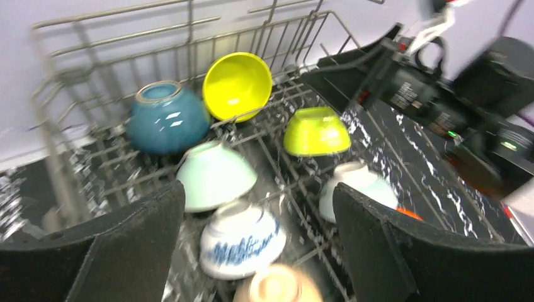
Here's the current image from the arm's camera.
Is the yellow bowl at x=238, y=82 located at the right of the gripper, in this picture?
No.
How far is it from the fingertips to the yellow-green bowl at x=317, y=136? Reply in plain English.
Something like 10.5 in.
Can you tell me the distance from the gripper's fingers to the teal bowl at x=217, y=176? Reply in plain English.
It's 8.1 in.
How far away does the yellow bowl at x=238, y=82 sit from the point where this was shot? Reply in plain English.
The depth is 18.5 in.
